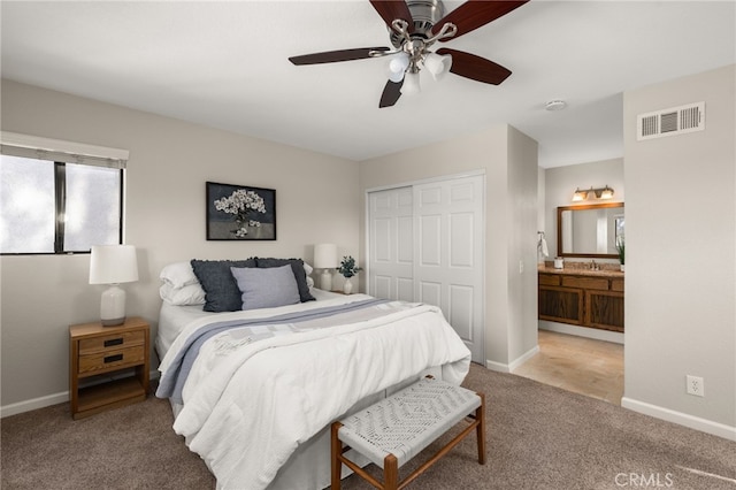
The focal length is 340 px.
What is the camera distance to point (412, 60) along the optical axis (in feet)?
5.56

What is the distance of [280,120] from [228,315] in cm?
191

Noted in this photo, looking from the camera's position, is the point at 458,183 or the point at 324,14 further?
the point at 458,183

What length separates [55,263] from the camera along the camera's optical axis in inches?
106

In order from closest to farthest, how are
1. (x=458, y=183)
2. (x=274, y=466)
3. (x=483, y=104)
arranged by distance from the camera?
(x=274, y=466)
(x=483, y=104)
(x=458, y=183)

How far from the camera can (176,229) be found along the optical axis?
328cm

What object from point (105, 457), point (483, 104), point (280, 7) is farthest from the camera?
point (483, 104)

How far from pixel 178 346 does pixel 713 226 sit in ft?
12.0

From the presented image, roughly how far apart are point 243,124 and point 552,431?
3.72 meters

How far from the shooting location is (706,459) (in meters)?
2.04

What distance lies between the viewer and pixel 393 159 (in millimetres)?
4492

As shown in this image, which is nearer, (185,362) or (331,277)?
(185,362)

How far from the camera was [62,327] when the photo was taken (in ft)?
8.89

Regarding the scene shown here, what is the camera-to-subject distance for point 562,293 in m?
4.83

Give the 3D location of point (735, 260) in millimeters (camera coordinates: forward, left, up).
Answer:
(2246, -2426, -103)

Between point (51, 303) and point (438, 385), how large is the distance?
3.00 meters

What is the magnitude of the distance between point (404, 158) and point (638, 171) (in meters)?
2.44

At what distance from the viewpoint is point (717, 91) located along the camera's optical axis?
2.32m

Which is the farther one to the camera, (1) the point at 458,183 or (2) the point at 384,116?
(1) the point at 458,183

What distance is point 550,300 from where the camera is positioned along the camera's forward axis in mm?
4965

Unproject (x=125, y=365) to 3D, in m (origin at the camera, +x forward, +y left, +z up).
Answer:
(2.62, 1.87, -0.93)

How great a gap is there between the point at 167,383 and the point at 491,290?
2.93 m

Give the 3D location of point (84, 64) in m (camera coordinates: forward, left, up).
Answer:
(2.29, 1.91, 1.21)
